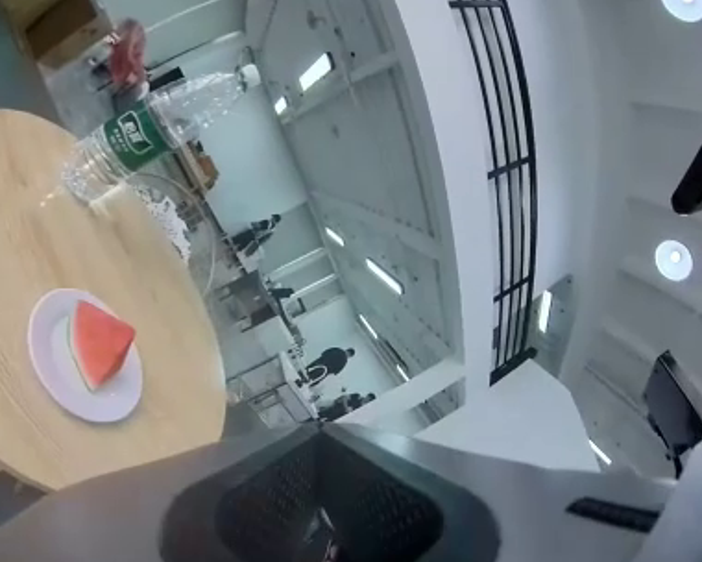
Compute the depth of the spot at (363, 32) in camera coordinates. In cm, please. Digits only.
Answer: 215.8
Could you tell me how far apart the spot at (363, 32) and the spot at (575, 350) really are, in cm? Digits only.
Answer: 584.1
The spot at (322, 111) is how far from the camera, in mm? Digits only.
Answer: 3880
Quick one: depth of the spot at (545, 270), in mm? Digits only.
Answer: 3526
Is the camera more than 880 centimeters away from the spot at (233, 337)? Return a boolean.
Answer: false
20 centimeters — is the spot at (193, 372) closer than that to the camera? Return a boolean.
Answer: false
